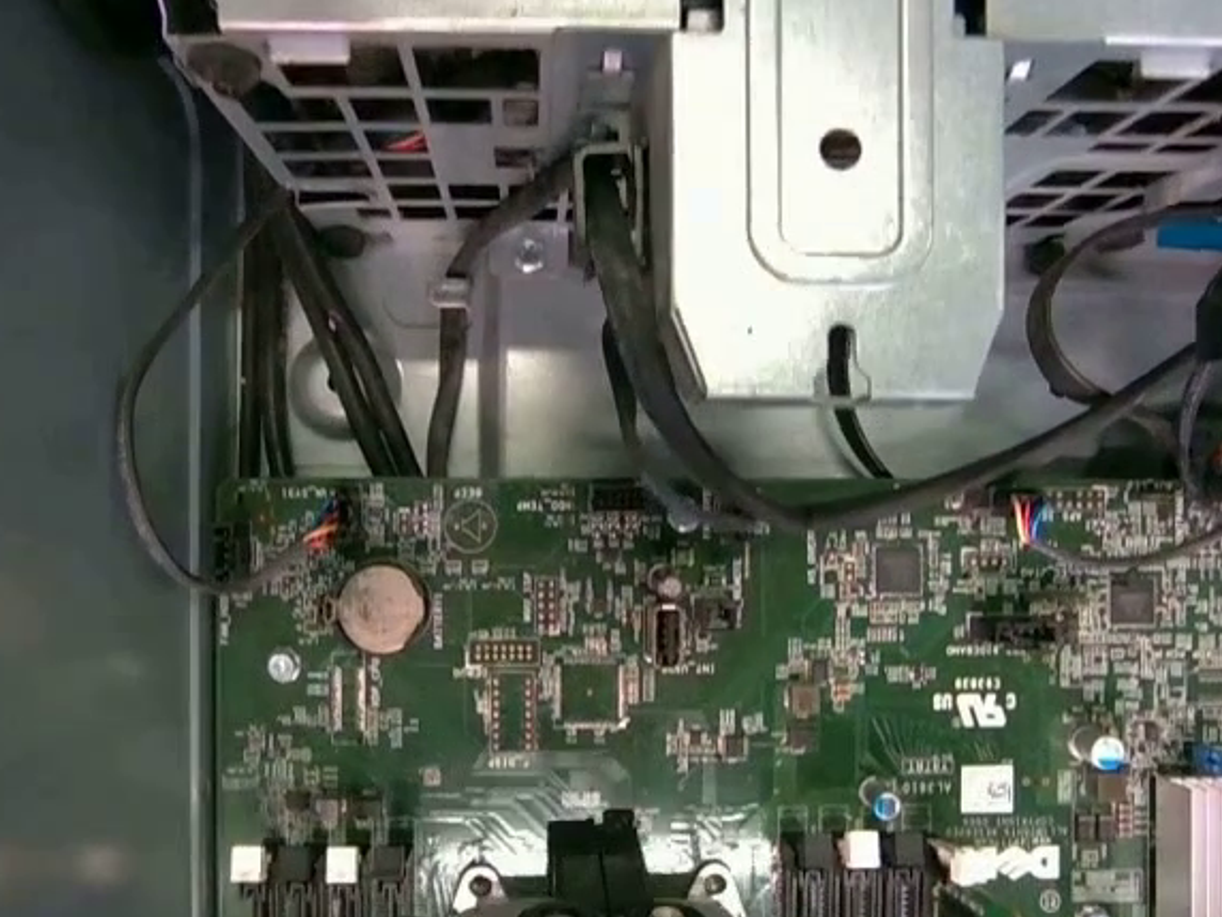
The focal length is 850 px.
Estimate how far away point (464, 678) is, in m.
0.201
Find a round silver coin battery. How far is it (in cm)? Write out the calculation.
Location: (381, 608)
Opposite edges: (349, 640), (415, 573)
Size in pixels = √((415 − 349)² + (640 − 573)²) = 94 px
Real size ≈ 2.2 cm
Depth = focal length × real size / size in pixels = 850 × 2.2 / 94 = 19.9 cm
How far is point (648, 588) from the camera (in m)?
0.202
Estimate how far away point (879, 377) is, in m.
0.120
